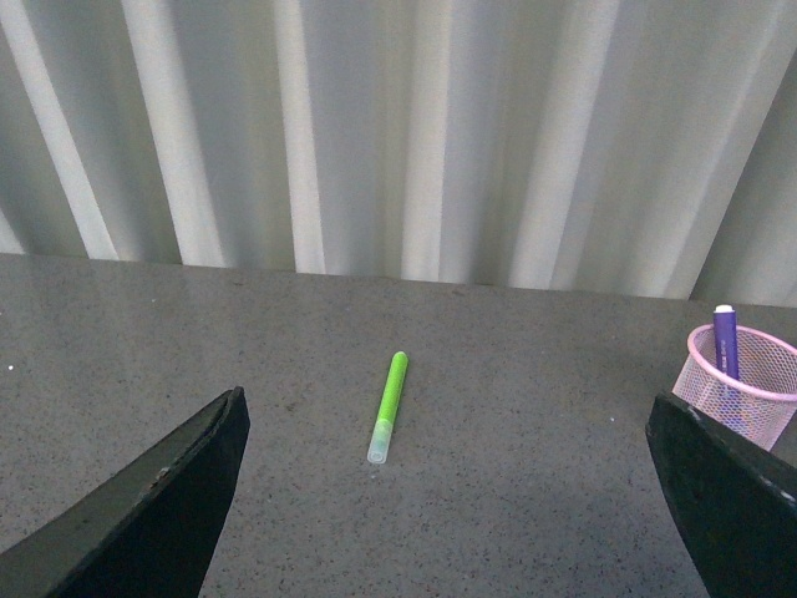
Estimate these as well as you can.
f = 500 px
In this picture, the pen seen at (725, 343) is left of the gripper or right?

right

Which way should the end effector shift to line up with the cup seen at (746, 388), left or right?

right

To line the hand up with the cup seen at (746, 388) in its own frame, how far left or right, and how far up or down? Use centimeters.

25 centimeters right, 16 centimeters down

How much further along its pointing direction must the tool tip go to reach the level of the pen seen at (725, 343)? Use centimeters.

~26 centimeters

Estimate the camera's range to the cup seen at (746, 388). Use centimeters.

~36 centimeters

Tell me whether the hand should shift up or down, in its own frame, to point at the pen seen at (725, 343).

down

